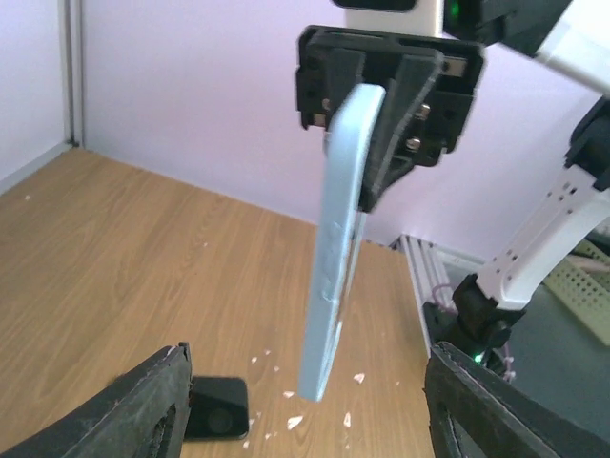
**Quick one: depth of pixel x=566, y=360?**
Close to 69.3 cm.

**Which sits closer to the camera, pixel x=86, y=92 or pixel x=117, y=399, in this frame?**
Pixel x=117, y=399 sits closer.

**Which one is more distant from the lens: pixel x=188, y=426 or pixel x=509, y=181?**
Pixel x=509, y=181 is the farther one.

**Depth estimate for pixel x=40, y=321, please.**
43.2 cm from the camera.

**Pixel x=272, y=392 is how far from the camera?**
I'd say 45.9 cm.

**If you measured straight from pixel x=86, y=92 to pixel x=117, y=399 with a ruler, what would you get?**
That's roughly 81.0 cm.

